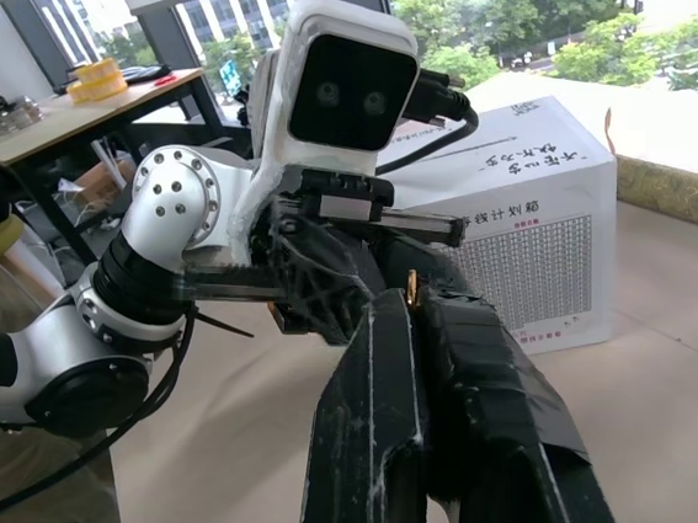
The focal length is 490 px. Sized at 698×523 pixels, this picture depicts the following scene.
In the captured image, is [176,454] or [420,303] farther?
[176,454]

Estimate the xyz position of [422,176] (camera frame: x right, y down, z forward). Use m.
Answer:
(0.056, -0.065, 0.367)

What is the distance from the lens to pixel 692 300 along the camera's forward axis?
0.376 metres

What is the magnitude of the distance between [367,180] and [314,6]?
62mm

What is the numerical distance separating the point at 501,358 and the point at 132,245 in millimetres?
261

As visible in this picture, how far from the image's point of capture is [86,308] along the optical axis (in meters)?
0.290

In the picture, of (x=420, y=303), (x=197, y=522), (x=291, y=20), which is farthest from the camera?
(x=197, y=522)

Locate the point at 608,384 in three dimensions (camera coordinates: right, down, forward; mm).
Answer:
(186, 88, 337)

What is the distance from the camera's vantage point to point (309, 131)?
0.569ft

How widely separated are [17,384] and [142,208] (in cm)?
12.5

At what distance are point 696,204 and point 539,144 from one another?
0.206m

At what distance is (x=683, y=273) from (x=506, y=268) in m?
0.171

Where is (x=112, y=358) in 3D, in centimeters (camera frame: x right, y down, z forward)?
(-14.5, 6.0, 29.7)

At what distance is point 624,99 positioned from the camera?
0.646 metres

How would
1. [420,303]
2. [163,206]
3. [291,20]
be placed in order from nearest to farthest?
[420,303] < [291,20] < [163,206]

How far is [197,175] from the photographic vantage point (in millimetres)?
268

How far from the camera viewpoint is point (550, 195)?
333mm

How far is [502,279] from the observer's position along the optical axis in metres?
0.368

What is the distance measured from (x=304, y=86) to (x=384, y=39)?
3.1 cm

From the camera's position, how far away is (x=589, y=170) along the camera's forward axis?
0.322m

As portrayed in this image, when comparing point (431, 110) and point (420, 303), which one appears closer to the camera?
point (420, 303)

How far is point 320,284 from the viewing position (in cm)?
13.6

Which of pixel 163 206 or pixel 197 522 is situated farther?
pixel 197 522
